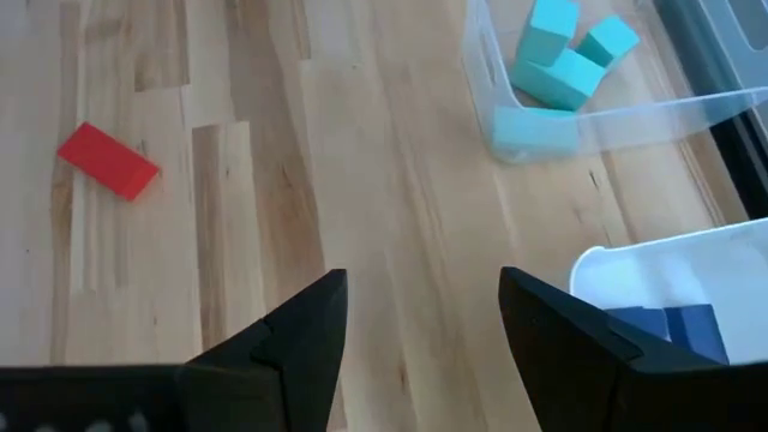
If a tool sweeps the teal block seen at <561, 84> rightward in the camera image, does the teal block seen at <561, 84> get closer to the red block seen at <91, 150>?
no
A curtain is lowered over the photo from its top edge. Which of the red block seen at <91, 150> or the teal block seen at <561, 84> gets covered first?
the teal block
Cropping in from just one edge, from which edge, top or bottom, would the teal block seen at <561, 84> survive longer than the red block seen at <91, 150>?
bottom
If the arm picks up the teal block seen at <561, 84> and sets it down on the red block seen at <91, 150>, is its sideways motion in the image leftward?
yes
